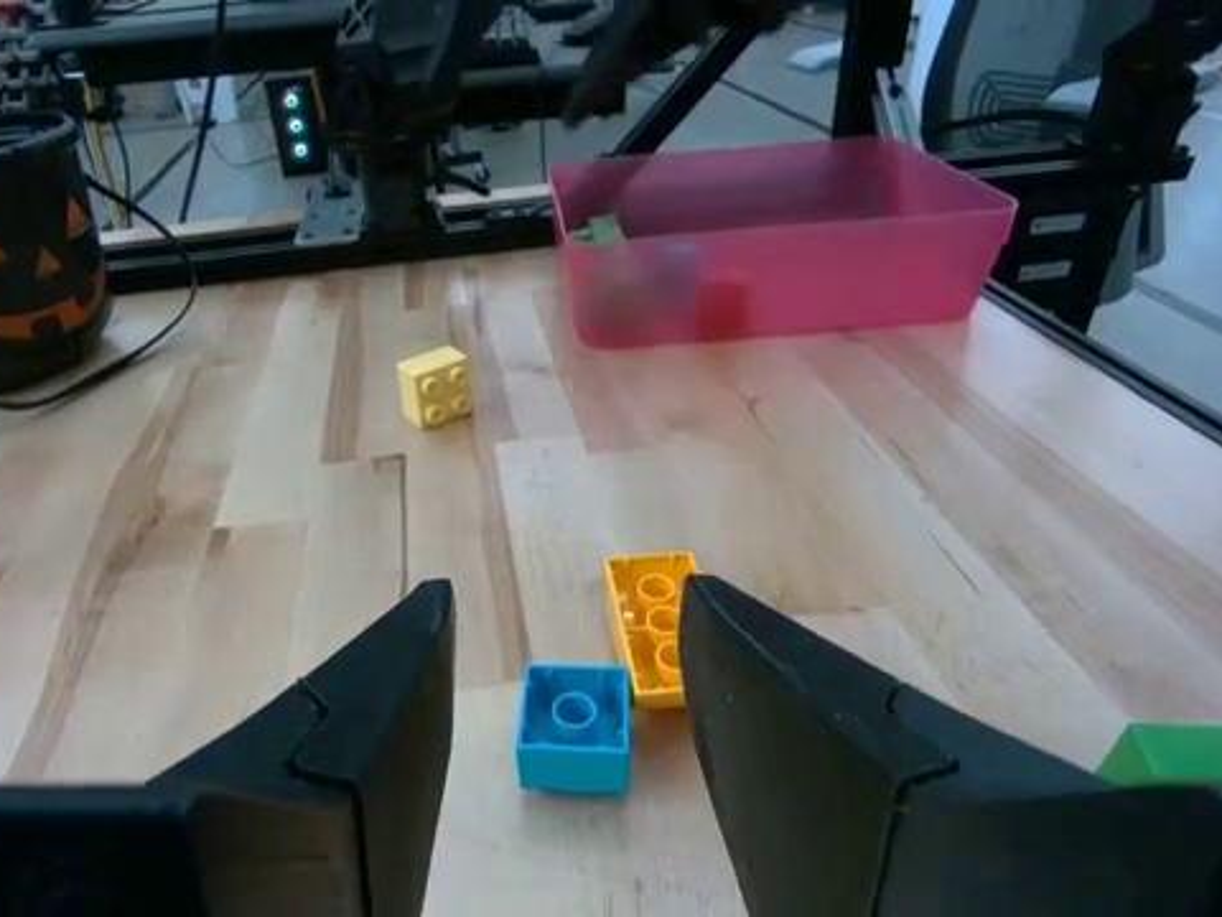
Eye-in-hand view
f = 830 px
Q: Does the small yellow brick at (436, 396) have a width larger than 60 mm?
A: Nope.
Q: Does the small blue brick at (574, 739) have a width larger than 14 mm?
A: Yep.
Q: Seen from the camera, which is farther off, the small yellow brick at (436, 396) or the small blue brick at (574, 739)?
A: small yellow brick
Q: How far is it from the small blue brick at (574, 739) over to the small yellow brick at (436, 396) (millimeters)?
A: 230
